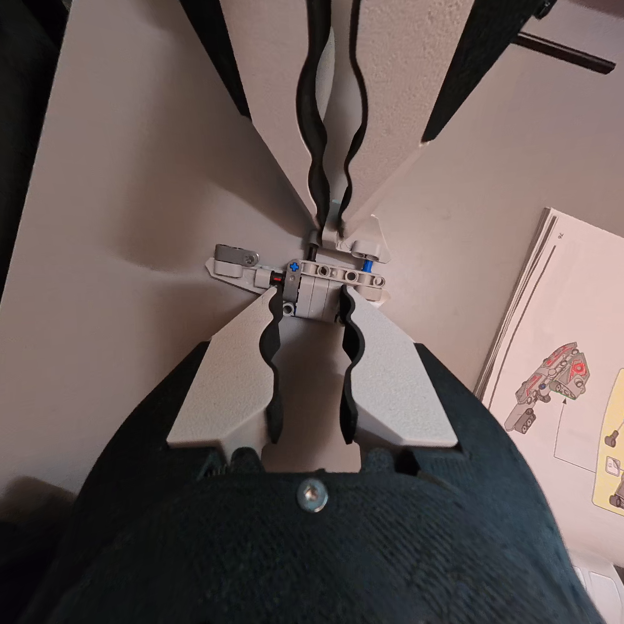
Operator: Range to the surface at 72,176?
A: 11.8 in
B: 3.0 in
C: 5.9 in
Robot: C
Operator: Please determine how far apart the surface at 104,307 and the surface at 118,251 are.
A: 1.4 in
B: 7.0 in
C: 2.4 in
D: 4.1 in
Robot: A
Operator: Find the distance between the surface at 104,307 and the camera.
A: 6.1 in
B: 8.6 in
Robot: A
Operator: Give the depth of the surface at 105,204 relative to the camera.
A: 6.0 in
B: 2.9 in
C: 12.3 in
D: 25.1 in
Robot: A
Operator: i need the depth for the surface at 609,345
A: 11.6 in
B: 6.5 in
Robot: B
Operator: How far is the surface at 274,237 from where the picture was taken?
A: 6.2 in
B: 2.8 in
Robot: A
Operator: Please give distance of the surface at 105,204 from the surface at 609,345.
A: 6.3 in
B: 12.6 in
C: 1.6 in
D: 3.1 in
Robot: B
